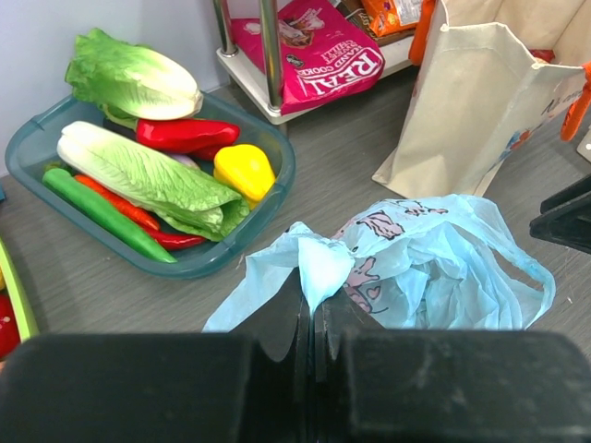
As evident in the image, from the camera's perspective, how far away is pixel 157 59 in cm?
54.2

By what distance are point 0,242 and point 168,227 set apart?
0.604ft

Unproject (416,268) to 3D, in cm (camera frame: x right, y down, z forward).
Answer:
(13.7, 5.3, 44.3)

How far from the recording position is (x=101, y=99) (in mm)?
546

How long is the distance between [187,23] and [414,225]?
51.2cm

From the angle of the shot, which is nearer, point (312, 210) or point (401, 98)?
point (312, 210)

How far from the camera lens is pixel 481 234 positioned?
399 mm

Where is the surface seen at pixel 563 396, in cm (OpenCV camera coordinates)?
(2.1, 1.4, 3.0)

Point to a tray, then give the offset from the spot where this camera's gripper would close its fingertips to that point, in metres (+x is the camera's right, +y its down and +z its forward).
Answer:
(282, 181), offset (-0.022, -0.068, 0.345)

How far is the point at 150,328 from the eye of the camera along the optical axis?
19.23 inches

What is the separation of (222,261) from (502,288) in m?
0.293

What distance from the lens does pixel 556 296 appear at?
1.576ft

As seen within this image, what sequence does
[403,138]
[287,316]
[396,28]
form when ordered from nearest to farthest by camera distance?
[287,316] < [403,138] < [396,28]

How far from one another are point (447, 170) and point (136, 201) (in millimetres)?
420

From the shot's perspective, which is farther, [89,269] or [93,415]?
[89,269]

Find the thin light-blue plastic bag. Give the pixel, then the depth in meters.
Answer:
(431, 268), 0.439 meters

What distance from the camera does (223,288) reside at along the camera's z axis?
512 millimetres

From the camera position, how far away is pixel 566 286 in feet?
1.597

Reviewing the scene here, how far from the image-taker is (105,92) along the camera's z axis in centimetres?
53.7
